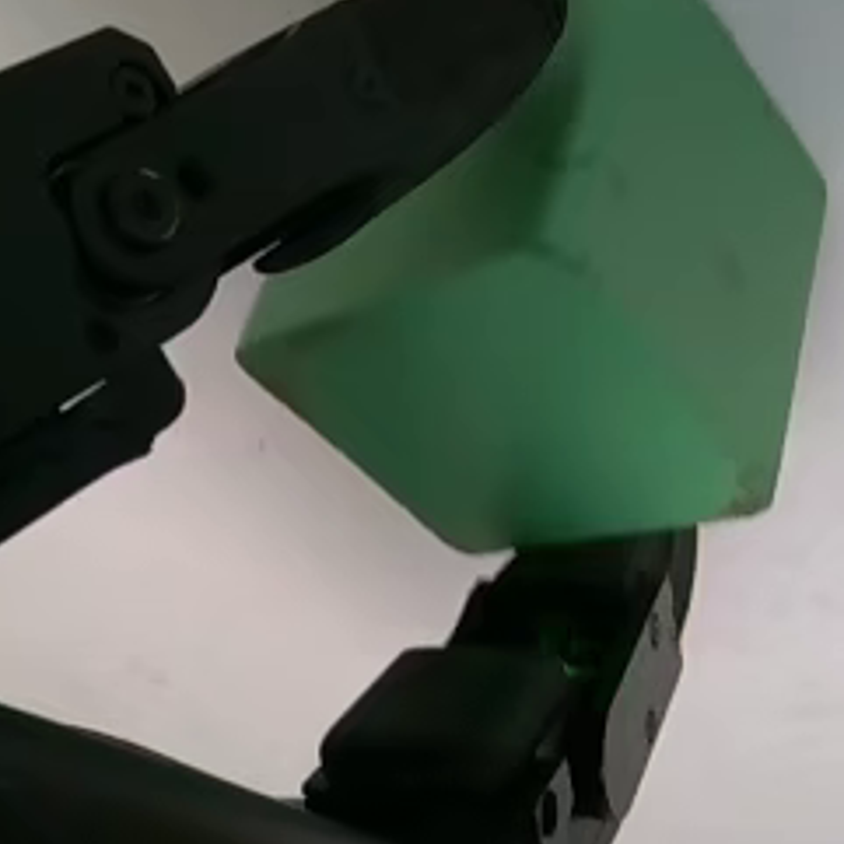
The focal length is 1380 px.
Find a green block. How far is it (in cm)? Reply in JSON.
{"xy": [548, 348], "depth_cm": 14.5}
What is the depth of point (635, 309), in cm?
14.3
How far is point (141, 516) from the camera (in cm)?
32.8
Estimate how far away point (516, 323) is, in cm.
14.3
